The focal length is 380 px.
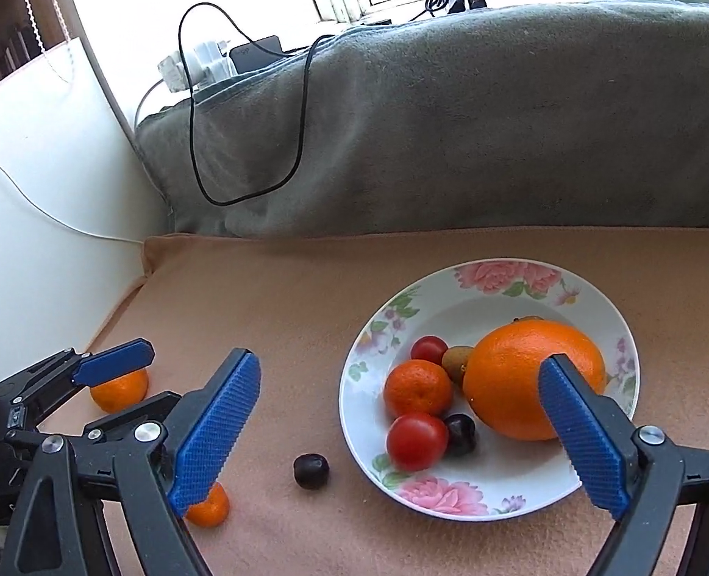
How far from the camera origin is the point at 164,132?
1.345 feet

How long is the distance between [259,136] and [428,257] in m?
0.194

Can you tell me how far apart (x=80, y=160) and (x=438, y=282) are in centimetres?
50.1

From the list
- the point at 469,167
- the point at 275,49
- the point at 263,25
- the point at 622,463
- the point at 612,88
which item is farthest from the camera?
the point at 263,25

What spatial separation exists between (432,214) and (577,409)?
249mm

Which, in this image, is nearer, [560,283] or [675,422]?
[675,422]

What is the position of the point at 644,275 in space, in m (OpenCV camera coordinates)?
(0.210, -0.004, 0.215)

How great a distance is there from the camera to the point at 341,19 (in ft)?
2.817

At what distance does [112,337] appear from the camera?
0.446 m

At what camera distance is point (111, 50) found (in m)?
0.388

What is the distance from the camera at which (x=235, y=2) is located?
24.87 inches

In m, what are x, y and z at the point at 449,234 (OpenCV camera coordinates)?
(0.083, -0.046, 0.319)

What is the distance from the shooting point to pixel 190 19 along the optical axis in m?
0.485

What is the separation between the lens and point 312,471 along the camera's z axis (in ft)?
0.698

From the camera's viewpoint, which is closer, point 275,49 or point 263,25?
point 275,49

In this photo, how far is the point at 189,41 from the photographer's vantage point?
0.333 meters

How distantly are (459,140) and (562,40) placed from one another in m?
0.105

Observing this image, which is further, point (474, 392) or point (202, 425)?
point (474, 392)

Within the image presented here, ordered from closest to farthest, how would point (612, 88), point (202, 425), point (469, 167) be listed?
point (202, 425), point (612, 88), point (469, 167)

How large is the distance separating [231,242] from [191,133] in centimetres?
16.1

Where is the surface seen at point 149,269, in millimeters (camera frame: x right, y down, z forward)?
(-322, -22, 525)

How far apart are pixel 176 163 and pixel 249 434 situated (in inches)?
14.10

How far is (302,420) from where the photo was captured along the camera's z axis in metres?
0.261
